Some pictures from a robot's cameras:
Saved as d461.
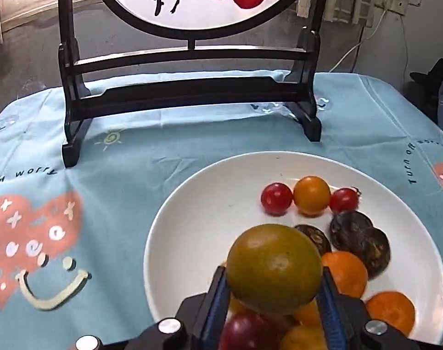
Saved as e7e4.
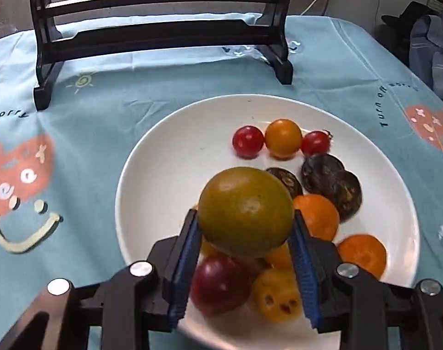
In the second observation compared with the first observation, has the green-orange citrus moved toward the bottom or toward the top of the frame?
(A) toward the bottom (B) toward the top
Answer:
B
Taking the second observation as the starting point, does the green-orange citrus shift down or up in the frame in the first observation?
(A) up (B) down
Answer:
B
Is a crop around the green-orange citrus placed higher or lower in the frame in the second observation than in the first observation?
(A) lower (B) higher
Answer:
B
